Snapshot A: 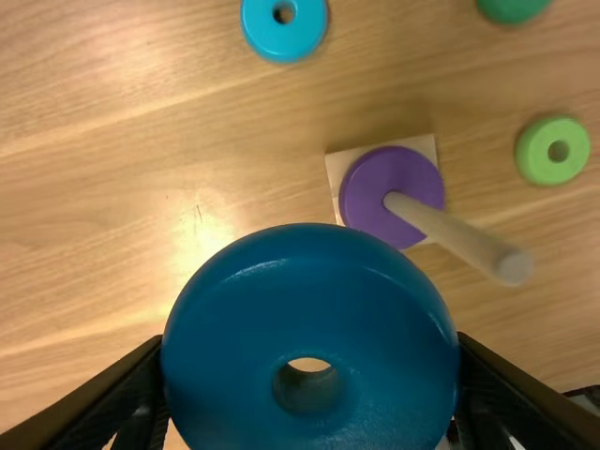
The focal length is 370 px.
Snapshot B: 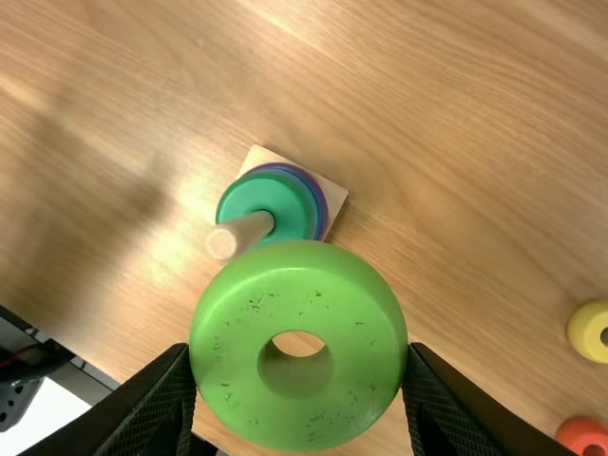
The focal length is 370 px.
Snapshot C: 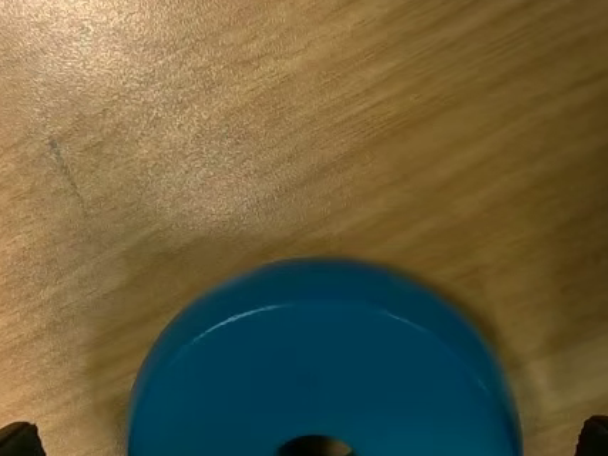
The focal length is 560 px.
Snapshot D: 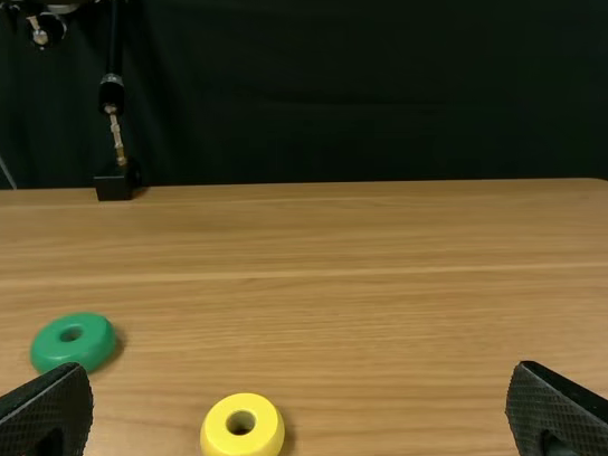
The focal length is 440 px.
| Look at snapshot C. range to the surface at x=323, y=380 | 8.5 cm |
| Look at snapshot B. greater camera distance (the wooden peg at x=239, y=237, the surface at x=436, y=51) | The surface at x=436, y=51 |
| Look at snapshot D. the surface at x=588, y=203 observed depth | 56.7 cm |
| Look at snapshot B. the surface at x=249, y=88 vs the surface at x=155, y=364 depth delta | 22.5 cm |
